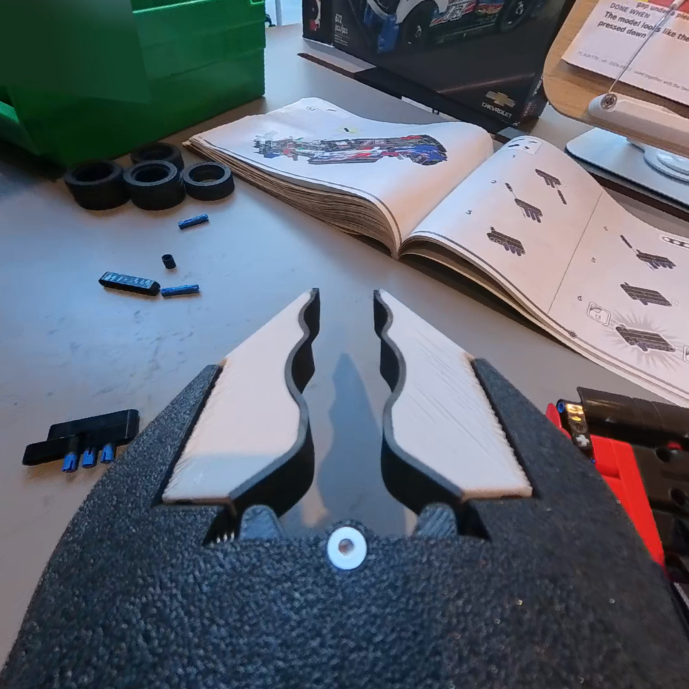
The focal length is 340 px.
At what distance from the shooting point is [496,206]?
0.26 m

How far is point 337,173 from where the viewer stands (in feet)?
0.92

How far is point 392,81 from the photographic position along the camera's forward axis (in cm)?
50.6

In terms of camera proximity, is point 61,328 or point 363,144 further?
point 363,144

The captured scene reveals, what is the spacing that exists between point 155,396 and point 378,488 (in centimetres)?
13.0

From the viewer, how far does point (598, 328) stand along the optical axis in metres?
0.23

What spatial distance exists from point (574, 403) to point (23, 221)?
394mm

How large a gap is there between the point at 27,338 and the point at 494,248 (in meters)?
0.30

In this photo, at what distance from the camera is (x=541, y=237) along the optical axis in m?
0.26

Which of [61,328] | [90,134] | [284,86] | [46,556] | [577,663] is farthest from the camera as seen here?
[284,86]

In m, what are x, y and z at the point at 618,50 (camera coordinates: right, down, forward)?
(0.248, -0.266, 0.291)

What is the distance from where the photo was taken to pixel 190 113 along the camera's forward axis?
0.37m

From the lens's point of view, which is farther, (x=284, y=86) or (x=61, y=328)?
(x=284, y=86)

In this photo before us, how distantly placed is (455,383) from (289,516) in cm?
11.5

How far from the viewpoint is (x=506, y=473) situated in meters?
0.07

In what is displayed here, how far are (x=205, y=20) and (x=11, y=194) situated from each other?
0.801ft

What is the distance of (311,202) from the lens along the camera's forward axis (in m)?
0.29

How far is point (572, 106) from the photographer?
12.65 inches

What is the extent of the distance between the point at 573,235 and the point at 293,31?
2.241 ft

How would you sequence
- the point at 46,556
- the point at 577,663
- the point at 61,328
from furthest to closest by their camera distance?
the point at 61,328 → the point at 46,556 → the point at 577,663

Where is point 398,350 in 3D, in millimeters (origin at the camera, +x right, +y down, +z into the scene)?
(16, 1, 100)

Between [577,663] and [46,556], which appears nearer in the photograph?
[577,663]

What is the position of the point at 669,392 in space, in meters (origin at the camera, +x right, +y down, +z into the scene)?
(0.202, 0.029, 0.210)
